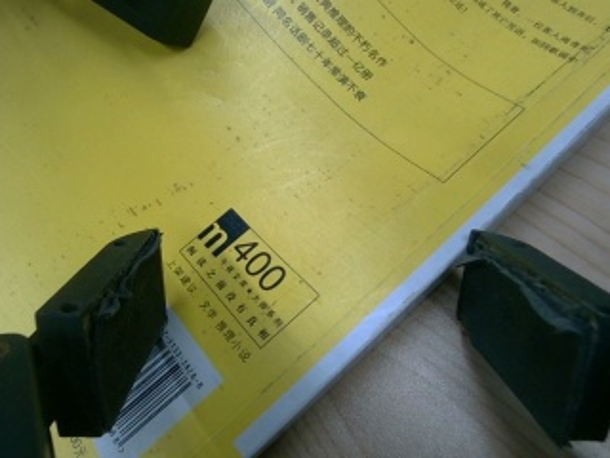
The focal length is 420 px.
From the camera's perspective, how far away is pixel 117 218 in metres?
0.113

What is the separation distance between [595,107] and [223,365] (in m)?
0.123

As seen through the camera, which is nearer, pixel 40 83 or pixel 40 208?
pixel 40 208

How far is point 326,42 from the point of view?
12.4 centimetres

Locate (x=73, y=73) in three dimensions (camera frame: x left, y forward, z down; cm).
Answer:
(8.1, 13.8, -5.4)

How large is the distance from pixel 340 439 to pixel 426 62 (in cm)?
10.0

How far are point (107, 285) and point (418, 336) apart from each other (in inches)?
2.95

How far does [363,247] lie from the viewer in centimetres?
10.1

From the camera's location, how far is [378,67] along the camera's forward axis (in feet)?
0.386

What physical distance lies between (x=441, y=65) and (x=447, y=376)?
81 mm

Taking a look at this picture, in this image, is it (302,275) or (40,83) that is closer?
(302,275)

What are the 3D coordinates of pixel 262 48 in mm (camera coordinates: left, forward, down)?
(14, 128, -56)

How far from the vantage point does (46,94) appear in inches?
5.35

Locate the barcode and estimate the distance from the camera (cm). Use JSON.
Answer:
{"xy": [159, 388], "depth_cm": 9.6}

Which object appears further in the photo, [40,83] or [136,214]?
[40,83]

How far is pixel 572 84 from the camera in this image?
0.124 m

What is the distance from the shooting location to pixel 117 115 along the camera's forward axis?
0.423 feet

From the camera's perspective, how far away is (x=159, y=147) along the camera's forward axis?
0.121 m
